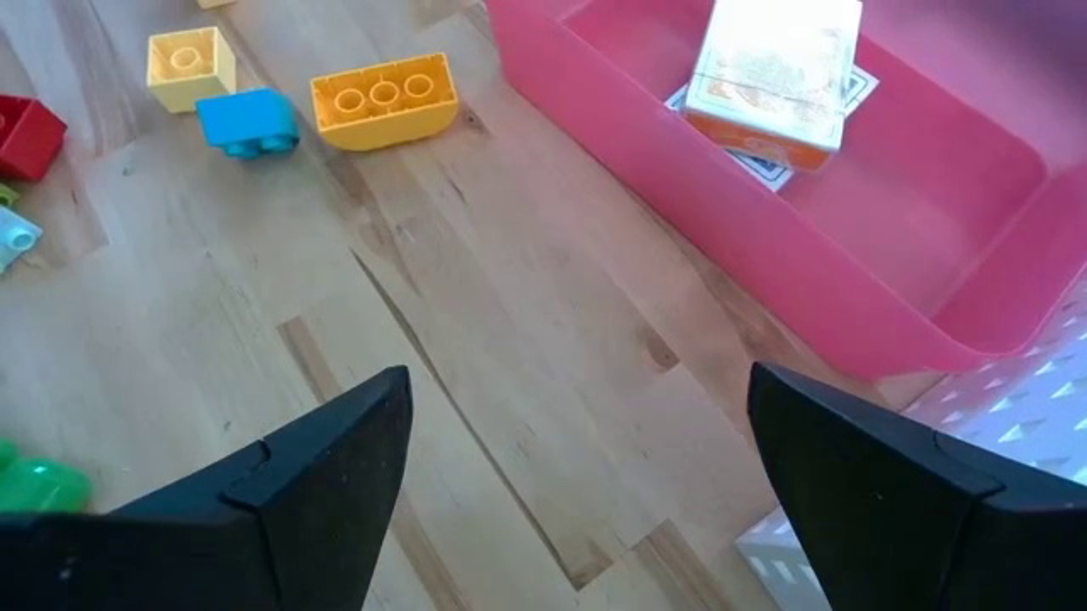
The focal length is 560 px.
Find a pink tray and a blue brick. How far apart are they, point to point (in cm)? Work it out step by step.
Pink tray: at (911, 255), depth ≈ 25.1 cm
Blue brick: at (247, 119), depth ≈ 23.7 cm
Offset in the image plane ≈ 30.2 cm
Depth offset = 25.1 - 23.7 = 1.4 cm
Distance = sqrt(offset in the image plane^2 + depth offset^2) = sqrt(30.2^2 + 1.4^2) = 30.2 cm
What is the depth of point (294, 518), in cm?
6.4
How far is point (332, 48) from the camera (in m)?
0.292
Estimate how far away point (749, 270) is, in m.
0.229
